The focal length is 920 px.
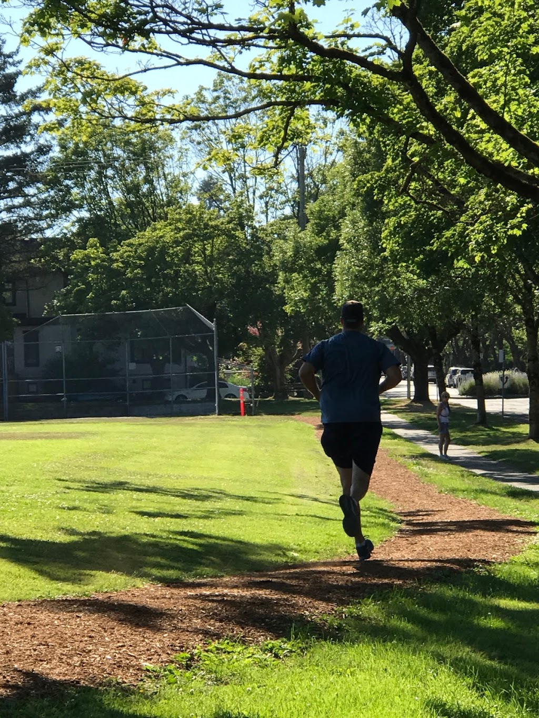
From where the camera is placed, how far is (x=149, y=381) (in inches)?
1683

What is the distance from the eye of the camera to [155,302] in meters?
51.2

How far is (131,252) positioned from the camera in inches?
2068

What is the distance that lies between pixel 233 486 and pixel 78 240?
4490 cm

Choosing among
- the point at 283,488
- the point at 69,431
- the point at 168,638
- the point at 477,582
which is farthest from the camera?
the point at 69,431

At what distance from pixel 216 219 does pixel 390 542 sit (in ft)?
148

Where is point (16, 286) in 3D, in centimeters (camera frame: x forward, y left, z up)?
(6228, 1704, 486)

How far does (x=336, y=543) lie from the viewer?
1082cm

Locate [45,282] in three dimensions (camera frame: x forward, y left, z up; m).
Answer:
(62.56, 15.16, 5.16)

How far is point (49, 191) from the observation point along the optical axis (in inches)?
2341

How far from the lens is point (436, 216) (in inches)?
695

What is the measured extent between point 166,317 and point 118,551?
3344 centimetres

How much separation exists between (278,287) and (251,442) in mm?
27048

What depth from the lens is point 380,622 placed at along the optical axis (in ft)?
18.0

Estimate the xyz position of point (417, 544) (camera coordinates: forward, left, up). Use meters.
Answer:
(9.97, -1.59, -2.00)

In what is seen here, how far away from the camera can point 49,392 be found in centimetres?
4353

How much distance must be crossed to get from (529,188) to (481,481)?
39.2 feet

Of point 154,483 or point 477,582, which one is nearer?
point 477,582

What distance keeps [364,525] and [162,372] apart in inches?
1220

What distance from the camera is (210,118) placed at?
40.4ft

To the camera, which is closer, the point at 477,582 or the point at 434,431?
the point at 477,582

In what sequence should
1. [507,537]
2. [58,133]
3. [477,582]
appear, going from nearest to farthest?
[477,582]
[507,537]
[58,133]

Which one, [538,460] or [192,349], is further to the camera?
[192,349]
